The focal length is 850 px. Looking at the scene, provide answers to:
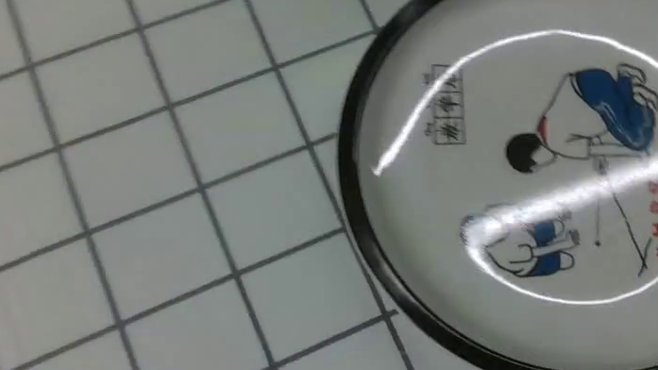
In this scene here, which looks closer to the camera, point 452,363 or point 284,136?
point 452,363

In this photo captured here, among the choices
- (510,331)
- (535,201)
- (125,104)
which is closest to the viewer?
(510,331)

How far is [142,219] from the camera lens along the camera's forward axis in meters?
0.348

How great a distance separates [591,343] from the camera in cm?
32.0

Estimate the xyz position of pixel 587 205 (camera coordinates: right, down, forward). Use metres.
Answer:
(0.105, 0.008, 0.344)

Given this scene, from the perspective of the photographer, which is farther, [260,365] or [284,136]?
[284,136]

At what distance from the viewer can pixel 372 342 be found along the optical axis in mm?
329

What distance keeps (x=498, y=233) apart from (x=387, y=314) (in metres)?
0.056

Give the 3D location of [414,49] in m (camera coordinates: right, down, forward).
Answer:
(0.036, -0.057, 0.361)

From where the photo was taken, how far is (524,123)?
35.6cm

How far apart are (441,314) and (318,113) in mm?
103

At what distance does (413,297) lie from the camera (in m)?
0.313

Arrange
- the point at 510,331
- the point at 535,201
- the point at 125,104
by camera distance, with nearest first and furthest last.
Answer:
1. the point at 510,331
2. the point at 535,201
3. the point at 125,104

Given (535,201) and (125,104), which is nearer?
(535,201)

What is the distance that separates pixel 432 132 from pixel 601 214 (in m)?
0.077

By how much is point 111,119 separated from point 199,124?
0.037m

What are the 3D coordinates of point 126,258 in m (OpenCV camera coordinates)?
(-0.081, 0.029, 0.343)

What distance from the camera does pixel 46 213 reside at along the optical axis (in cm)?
35.0

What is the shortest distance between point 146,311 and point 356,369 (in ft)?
0.279

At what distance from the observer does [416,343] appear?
1.077ft

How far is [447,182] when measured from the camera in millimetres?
347

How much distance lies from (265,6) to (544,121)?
0.132 metres

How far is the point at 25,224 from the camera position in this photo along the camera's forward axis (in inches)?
13.70
